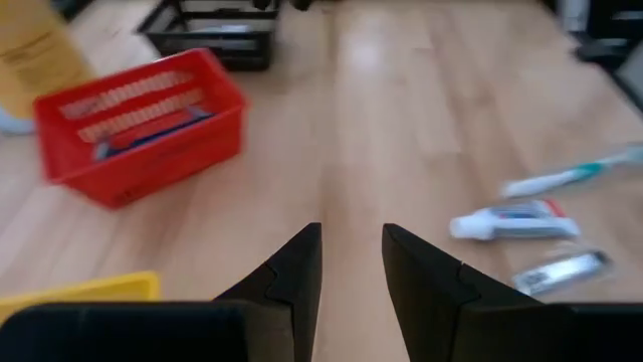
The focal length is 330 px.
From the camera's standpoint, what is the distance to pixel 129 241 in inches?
9.90

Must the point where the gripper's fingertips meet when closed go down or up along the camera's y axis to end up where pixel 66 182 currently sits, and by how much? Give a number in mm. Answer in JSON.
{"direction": "up", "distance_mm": 20}

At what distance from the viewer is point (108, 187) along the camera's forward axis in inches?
9.69

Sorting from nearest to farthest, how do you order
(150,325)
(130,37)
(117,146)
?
(150,325) → (117,146) → (130,37)

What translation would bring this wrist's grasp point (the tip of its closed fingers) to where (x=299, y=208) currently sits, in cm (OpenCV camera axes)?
(-3.0, 0.1, 16.1)

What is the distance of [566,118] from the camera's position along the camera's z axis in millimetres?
339

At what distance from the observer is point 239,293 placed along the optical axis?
0.206 ft

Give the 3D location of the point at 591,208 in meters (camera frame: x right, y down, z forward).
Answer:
(0.222, 0.020, 0.267)

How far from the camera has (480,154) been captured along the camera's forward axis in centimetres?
30.7

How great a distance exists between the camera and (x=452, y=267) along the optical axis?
7.2cm

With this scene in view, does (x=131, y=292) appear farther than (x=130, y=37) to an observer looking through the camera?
No

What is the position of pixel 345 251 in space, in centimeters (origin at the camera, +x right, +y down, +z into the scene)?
(1.6, 5.1, 24.5)

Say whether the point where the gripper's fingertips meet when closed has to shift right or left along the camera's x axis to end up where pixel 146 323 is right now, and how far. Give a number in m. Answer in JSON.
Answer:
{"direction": "left", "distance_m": 0.029}

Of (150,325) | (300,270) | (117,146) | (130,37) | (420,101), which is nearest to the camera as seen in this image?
(150,325)

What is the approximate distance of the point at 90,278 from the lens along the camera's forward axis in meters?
0.233

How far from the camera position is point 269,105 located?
35.5 centimetres

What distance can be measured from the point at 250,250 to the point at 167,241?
0.067 m

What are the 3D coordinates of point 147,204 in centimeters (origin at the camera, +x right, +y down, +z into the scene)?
(-15.0, 1.7, 27.3)

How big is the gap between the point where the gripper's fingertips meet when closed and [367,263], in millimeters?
137

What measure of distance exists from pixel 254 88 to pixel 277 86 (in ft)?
0.087

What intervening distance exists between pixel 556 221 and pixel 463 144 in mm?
104

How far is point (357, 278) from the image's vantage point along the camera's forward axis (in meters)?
0.232

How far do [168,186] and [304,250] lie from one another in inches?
9.52

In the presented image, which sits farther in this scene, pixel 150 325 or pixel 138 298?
pixel 138 298

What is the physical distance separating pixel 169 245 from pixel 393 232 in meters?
0.209

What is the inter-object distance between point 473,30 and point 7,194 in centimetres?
56.5
